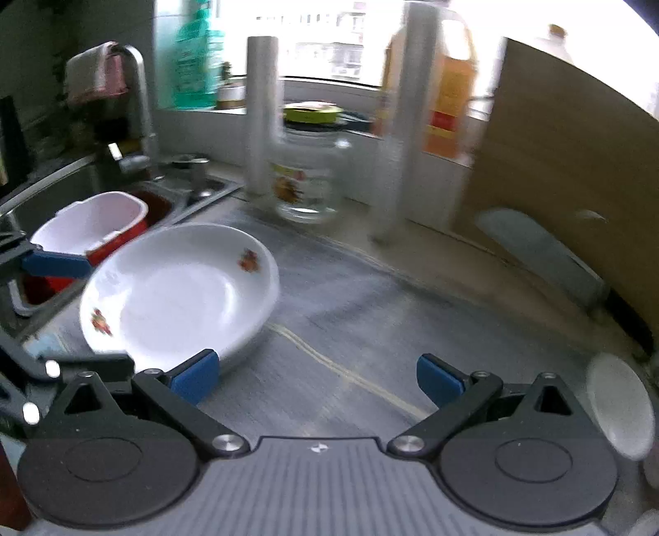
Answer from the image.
The spot at x=201, y=181 from the spot at x=561, y=316, distance? Measure in cm.
Answer:
~54.2 cm
The spot at x=455, y=249 and the spot at x=201, y=181: which of them is farther from the lens?
Answer:
the spot at x=201, y=181
Give me the range from the camera to the spot at x=362, y=244. Measure in cm.
Answer:
~36.6 cm
What distance is there between the spot at x=362, y=244 and the spot at x=398, y=220? Measure in cm.
Answer:
~5.2 cm
I need to know: is the spot at x=398, y=220 nearer the camera than the spot at x=447, y=372 is? (yes/no)
Answer:
no
is the spot at x=561, y=316 nearer to camera compared to the spot at x=155, y=130
(yes/no)
Answer:
yes
Now find how far the spot at x=455, y=249 is from the spot at x=155, y=130. Measure in cm.
Answer:
~70.2 cm
